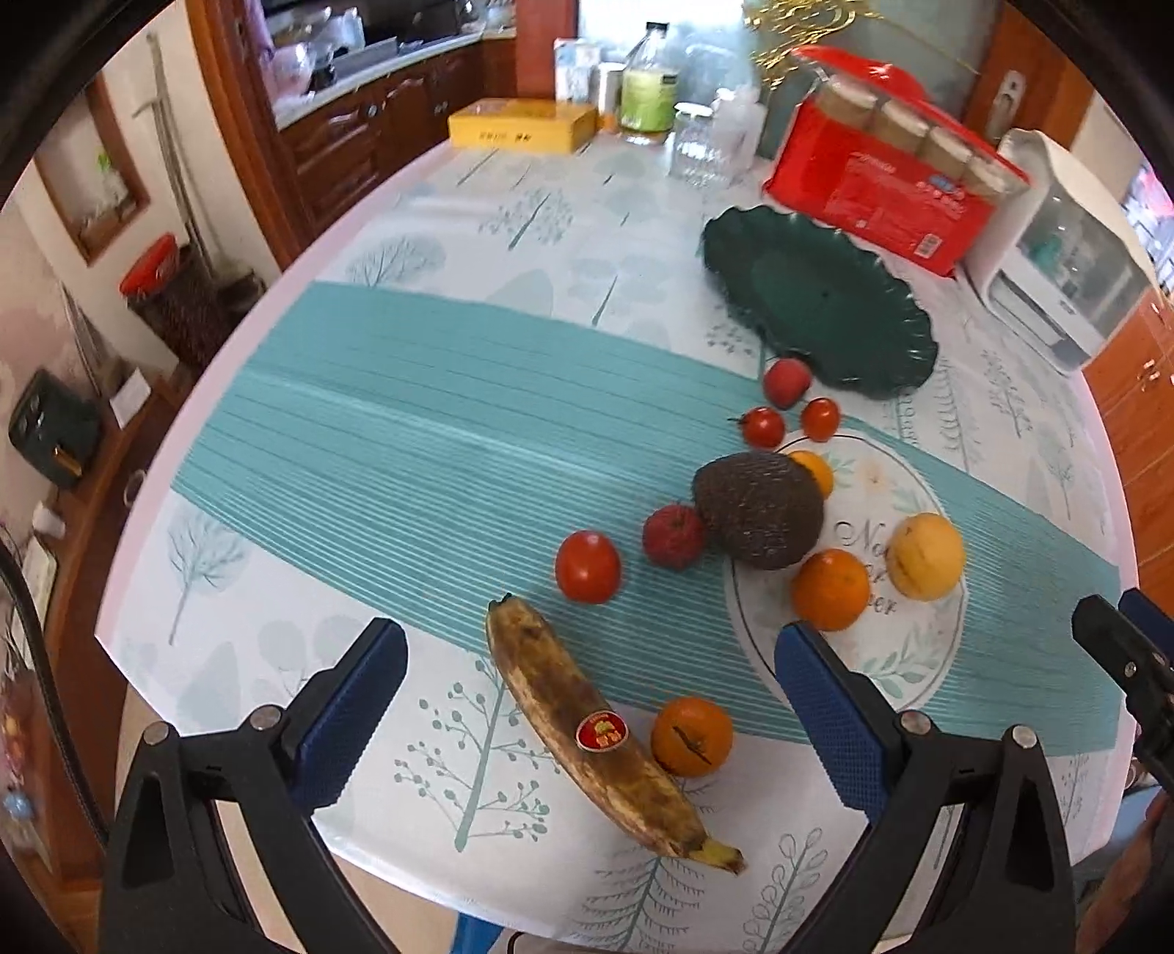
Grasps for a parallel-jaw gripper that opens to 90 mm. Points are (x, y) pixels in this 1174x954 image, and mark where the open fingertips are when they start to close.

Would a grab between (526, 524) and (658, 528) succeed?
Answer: No

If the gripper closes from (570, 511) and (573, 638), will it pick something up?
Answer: Yes

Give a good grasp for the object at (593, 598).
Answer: [[536, 562], [638, 581]]

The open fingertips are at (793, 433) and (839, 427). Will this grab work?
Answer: Yes

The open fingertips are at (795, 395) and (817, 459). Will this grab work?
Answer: No

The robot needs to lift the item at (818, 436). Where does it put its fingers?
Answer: [[817, 389], [831, 472]]

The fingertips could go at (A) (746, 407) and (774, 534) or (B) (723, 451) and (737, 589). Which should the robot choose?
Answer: B

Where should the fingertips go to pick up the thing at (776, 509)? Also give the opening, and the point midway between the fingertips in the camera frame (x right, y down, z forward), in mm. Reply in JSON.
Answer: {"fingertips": [[726, 451], [745, 593]], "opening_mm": 81, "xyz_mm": [80, 11, 228]}

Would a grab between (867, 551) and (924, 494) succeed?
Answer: No

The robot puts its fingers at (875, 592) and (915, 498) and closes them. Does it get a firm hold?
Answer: Yes

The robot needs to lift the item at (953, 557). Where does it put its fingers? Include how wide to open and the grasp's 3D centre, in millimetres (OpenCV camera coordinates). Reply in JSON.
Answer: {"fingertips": [[894, 508], [934, 618]], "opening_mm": 77, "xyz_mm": [211, 42, 229]}

